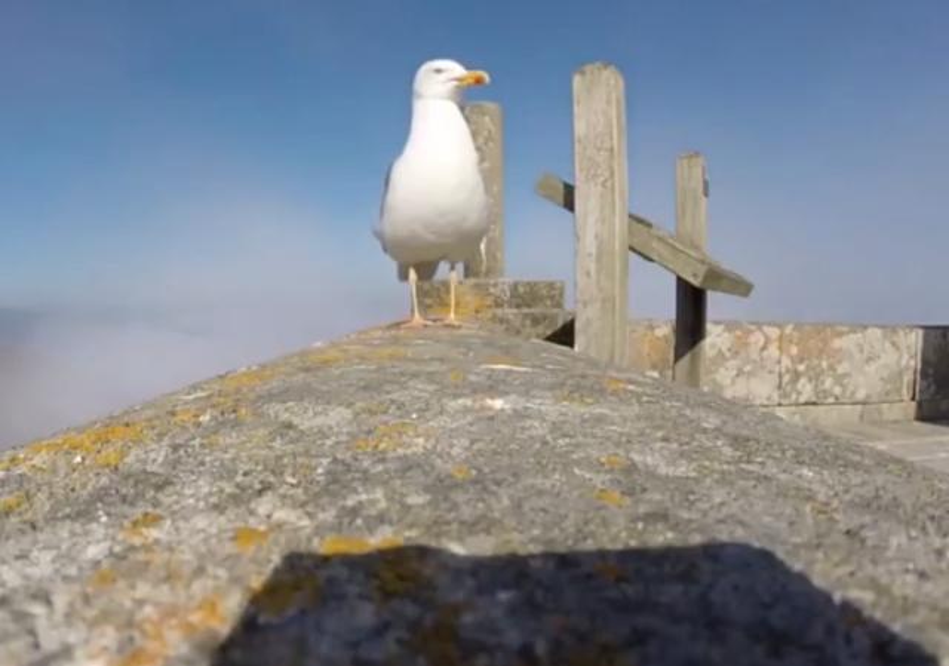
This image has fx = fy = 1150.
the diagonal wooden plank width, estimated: 0.1 m
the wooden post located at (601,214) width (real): 0.2 m
